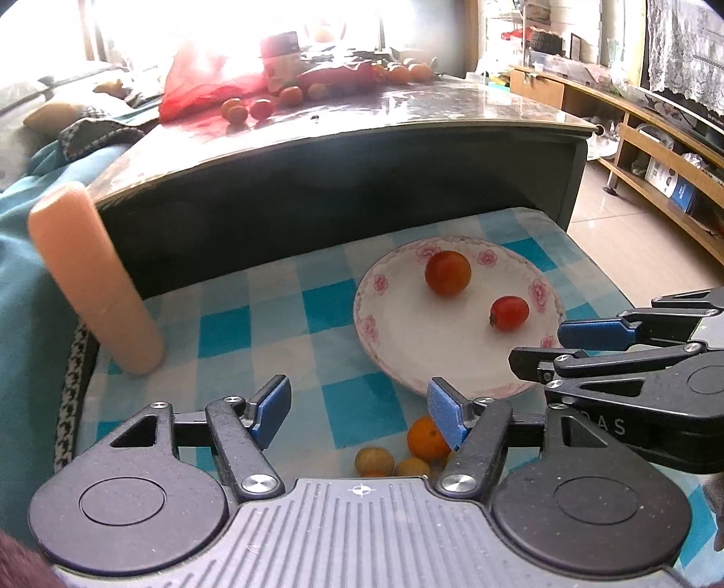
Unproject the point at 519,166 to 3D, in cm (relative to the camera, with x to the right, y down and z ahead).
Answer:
(19.3, -17.0, 35.6)

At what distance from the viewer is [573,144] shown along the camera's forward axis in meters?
0.346

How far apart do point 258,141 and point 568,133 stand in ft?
1.178

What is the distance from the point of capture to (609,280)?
0.315 meters

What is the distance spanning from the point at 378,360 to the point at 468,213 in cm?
24.6

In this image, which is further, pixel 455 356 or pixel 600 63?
pixel 600 63

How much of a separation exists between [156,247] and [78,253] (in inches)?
5.30

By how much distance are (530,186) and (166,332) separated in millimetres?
470

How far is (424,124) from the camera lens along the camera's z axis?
28.5 cm

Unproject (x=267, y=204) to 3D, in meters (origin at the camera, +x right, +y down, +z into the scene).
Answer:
(-0.092, -0.100, 0.316)

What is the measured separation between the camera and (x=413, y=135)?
295 millimetres

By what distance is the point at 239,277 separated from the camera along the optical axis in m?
0.363

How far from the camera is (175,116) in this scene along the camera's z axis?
1.789 ft

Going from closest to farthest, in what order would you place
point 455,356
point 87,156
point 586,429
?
point 586,429 → point 455,356 → point 87,156

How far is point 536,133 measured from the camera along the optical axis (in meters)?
0.316

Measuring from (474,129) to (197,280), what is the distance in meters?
0.349

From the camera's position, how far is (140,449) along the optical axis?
0.064 metres

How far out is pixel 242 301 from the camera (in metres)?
0.341

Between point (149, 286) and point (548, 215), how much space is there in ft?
1.781

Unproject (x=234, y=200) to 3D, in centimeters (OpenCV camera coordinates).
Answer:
(-12.3, -10.2, 30.2)

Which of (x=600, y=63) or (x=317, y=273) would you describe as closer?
(x=317, y=273)

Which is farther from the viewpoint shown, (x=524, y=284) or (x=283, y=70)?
(x=283, y=70)

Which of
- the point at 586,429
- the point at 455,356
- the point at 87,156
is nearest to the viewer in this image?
the point at 586,429
